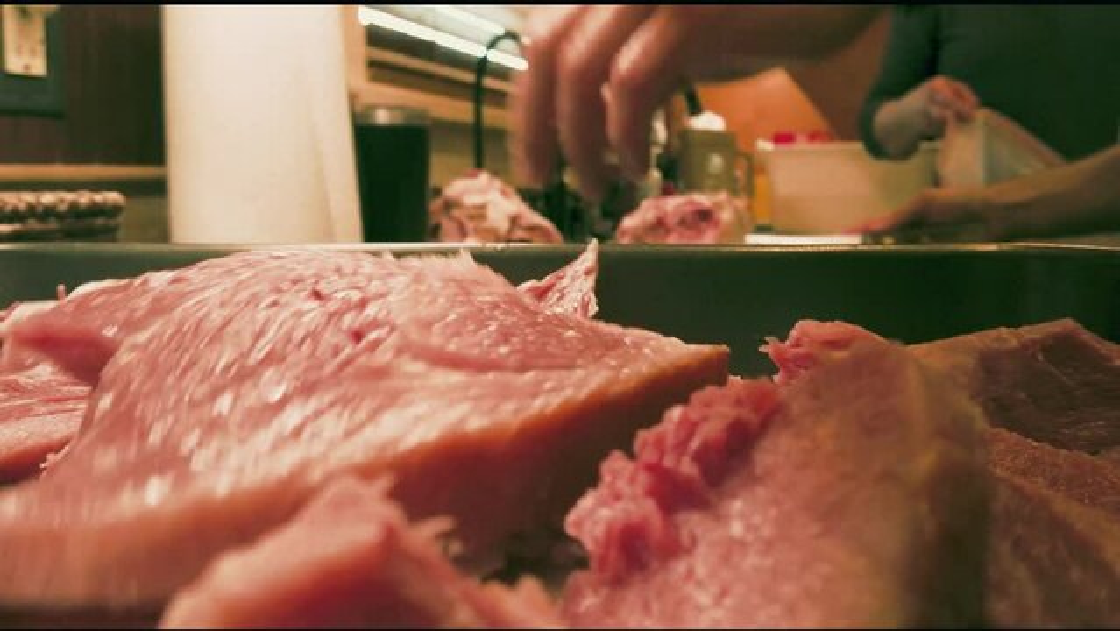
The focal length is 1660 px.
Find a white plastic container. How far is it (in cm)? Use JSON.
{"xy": [838, 184], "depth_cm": 244.2}
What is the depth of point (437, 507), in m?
0.945
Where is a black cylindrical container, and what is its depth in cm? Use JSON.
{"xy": [393, 172], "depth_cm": 196.3}
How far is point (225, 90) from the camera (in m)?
1.843
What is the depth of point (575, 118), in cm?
134.7
